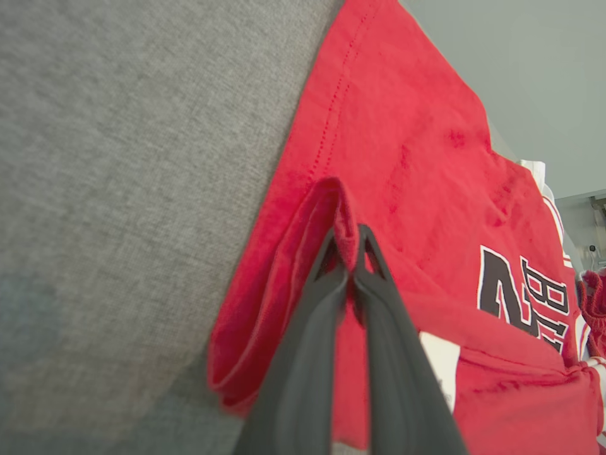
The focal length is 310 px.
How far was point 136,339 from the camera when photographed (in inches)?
2.92

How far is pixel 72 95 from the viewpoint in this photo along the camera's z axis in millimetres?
74

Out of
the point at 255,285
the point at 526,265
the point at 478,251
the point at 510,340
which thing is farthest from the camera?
the point at 526,265

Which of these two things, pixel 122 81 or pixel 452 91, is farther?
pixel 452 91

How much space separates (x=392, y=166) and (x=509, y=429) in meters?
0.14

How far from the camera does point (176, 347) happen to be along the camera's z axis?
7.8 centimetres

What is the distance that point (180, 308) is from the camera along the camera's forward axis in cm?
8.0

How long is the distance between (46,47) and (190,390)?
0.284ft

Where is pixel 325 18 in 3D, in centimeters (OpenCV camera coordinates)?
(1.0, -9.3, 13.3)

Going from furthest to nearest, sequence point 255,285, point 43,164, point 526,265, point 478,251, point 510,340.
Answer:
1. point 526,265
2. point 478,251
3. point 510,340
4. point 255,285
5. point 43,164

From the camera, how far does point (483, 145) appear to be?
0.21 metres

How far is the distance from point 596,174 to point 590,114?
0.19 meters

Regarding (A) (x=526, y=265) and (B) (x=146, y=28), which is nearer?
(B) (x=146, y=28)

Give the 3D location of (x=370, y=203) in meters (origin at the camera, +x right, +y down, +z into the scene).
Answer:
(0.028, -0.010, 0.124)

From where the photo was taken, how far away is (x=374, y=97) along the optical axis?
13.7cm

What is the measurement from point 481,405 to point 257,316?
0.12 meters

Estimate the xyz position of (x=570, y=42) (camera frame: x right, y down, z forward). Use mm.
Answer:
(443, -310, 438)

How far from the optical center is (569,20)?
414 mm

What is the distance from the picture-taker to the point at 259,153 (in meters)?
0.10

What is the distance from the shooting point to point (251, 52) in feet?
0.34

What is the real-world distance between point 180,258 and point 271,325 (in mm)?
30

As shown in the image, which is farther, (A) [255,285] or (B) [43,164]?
(A) [255,285]

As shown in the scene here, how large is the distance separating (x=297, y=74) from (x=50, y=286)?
98 mm
